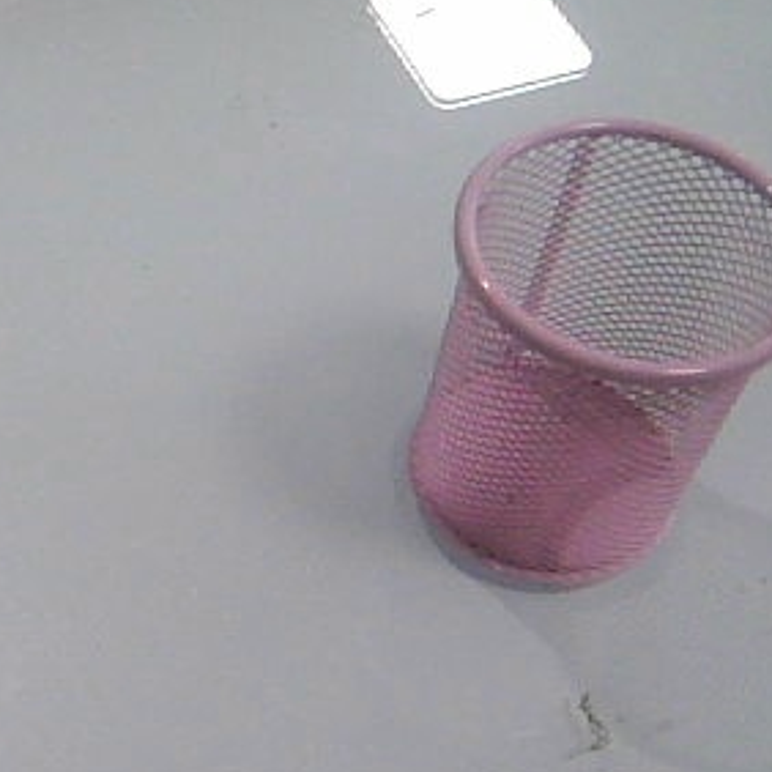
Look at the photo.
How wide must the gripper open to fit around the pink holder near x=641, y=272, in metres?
0.078 metres
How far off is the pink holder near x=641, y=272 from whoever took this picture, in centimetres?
37.8 centimetres
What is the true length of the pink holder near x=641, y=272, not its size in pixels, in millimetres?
124 millimetres
